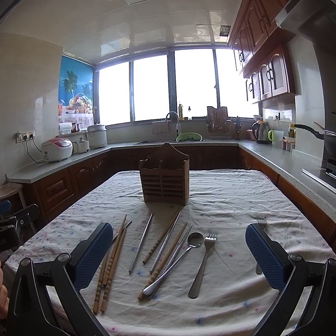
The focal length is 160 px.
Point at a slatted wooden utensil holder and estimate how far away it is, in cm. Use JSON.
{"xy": [165, 178], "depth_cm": 48.3}
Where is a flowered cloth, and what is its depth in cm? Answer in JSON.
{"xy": [239, 207], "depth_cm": 45.7}
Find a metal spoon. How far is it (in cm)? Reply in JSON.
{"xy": [175, 261], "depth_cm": 27.8}
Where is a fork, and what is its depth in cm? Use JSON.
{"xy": [202, 266], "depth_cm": 25.9}
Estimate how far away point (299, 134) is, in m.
0.848
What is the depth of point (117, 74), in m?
2.145
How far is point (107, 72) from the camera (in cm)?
214.4
